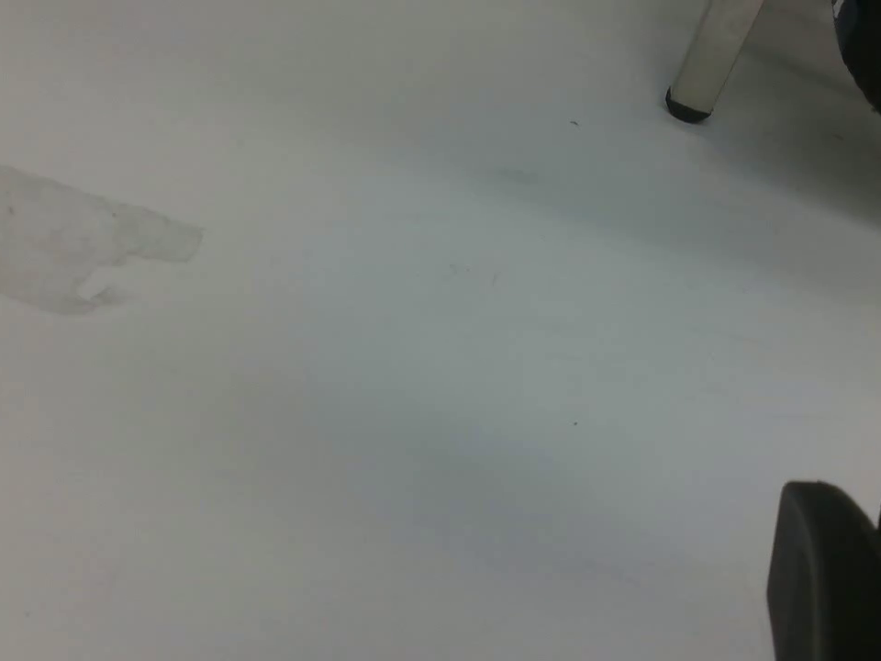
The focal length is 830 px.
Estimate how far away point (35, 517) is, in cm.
18.9
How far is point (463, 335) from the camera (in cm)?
26.6
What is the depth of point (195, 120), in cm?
29.2
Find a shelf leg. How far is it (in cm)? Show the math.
Position in the image: (712, 55)
Endpoints: (688, 45), (733, 65)
Apparent size = sqrt((733 - 688)**2 + (65 - 45)**2) = 49 px
True size ~ 2.2 cm
Distance = focal length * true size / apparent size = 830 * 2.2 / 49 = 37.3 cm
